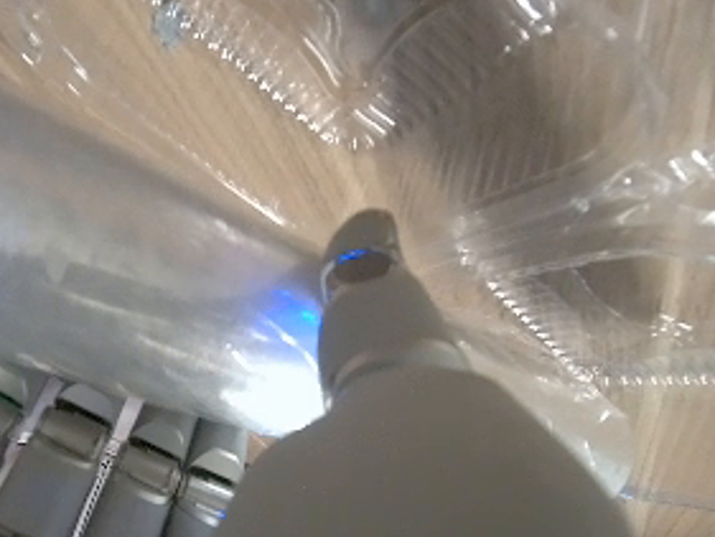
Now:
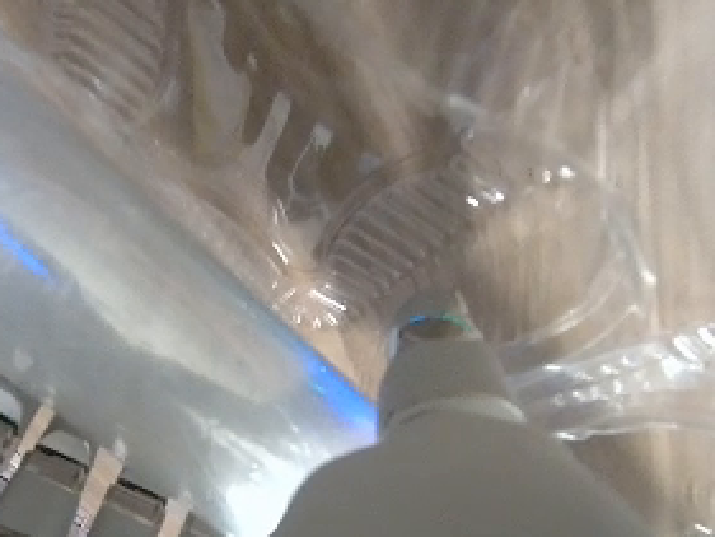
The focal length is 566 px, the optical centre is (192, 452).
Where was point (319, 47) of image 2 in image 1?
out of view
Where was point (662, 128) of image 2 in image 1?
out of view
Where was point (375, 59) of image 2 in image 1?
out of view
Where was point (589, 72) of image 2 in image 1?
out of view
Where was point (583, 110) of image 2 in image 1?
out of view
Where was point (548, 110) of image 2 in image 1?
out of view
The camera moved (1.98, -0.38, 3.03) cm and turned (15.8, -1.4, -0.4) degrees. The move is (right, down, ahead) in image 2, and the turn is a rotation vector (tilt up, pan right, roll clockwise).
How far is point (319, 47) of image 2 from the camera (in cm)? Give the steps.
In image 1: out of view, so can't triangulate
Estimated depth ~ 12.6 cm
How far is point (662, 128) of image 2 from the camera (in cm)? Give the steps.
In image 1: out of view, so can't triangulate
Estimated depth ~ 10.6 cm
